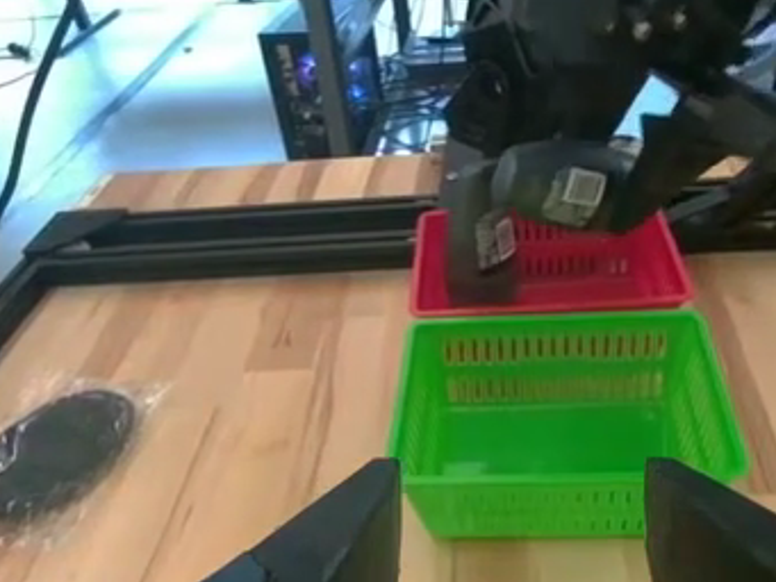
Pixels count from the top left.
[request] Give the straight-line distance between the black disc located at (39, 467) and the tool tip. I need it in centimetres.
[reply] 38.9 cm
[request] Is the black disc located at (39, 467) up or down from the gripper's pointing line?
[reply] down
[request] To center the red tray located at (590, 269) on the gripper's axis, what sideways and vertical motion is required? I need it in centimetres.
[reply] 6.8 cm right, 4.9 cm down
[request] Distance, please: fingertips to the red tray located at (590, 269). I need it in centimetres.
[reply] 38.0 cm
